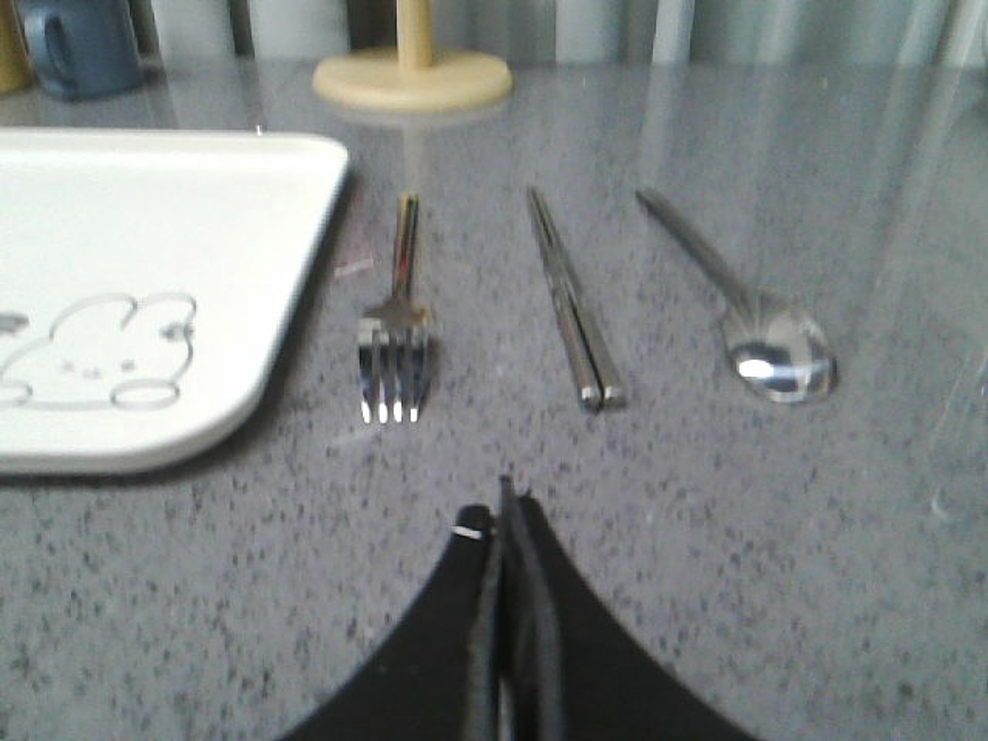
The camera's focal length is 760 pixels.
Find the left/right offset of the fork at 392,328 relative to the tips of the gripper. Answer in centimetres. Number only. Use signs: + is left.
+3.6
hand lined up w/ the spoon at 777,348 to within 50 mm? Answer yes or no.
No
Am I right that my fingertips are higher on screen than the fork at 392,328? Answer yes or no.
No
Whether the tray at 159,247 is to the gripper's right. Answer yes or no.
No
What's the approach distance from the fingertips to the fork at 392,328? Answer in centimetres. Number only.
13.7
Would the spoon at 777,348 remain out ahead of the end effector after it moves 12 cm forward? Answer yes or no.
Yes
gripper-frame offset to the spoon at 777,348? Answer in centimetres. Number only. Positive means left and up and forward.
[-9.7, -2.2, +15.6]
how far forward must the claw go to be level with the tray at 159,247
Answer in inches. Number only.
8.9
